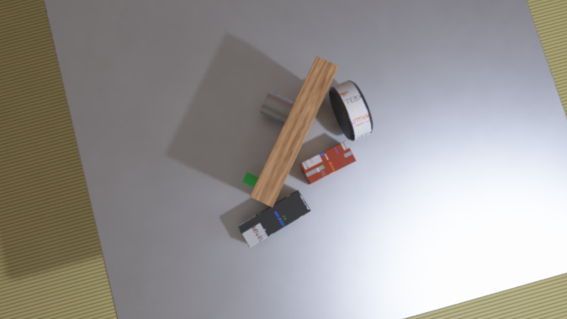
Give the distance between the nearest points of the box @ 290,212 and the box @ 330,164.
1.9 cm
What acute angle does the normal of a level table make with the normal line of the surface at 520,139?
0 deg
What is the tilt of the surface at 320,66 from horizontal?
0 deg
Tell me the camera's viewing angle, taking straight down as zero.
4 deg
